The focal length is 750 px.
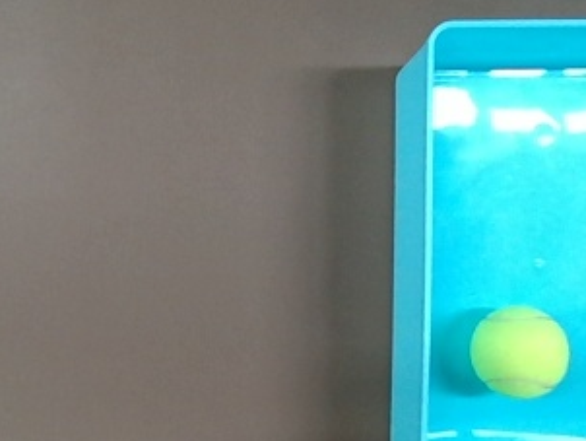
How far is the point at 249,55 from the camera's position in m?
0.562

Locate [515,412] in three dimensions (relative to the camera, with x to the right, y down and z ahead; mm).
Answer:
(169, 149, 601)

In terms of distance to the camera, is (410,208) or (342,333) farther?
(342,333)

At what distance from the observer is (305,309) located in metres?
0.574

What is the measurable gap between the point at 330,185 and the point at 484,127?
12.1 centimetres

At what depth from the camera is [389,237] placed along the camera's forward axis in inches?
22.93

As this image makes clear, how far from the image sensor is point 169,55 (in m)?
0.553

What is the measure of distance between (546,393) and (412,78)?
0.872 feet

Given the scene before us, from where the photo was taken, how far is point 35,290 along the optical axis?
0.541 m

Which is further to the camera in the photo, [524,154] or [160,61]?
[524,154]

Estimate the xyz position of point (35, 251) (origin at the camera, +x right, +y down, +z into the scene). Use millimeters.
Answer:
(-192, 23, 540)

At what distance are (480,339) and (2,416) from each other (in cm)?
35.8

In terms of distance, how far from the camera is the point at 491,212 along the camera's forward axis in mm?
593

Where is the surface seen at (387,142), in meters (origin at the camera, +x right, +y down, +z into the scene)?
(0.067, -0.057, 0.580)

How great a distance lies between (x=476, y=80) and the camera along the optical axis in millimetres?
590

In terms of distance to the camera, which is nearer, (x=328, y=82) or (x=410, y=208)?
(x=410, y=208)

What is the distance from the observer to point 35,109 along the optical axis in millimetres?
538

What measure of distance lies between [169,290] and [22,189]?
133 millimetres

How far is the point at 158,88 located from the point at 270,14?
9.8cm

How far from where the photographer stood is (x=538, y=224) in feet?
1.965

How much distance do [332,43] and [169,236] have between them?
185 mm
